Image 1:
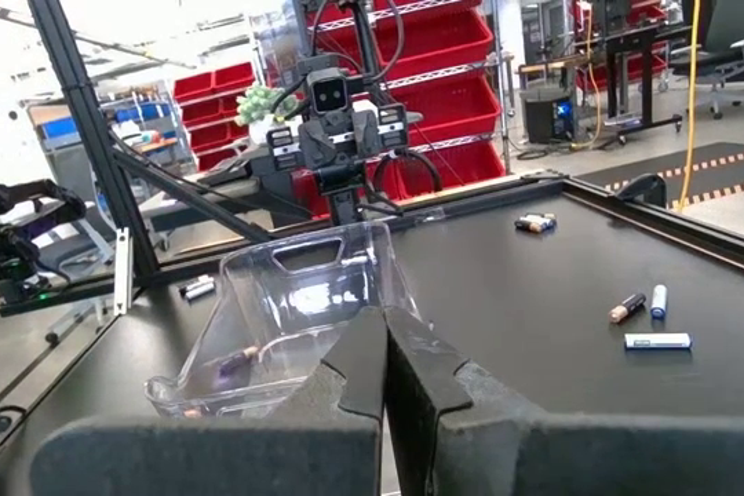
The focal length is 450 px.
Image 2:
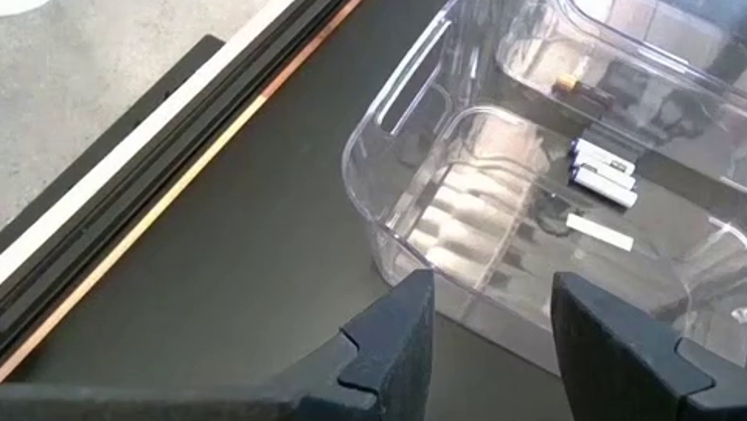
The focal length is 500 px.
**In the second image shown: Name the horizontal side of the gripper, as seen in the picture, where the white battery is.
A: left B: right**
B

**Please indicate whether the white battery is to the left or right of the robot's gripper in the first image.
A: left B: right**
B

